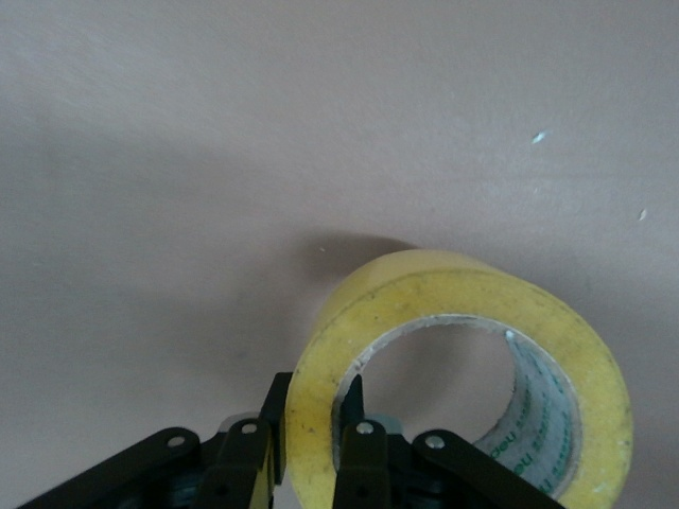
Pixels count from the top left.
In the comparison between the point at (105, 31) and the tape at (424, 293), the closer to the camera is the tape at (424, 293).
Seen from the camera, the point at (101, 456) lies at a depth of 21.6 cm.
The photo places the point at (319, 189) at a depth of 19.8 cm.
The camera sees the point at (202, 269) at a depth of 20.1 cm.
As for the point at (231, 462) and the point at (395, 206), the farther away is the point at (395, 206).
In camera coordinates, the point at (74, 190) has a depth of 18.7 cm.
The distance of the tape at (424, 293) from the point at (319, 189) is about 9.3 cm.
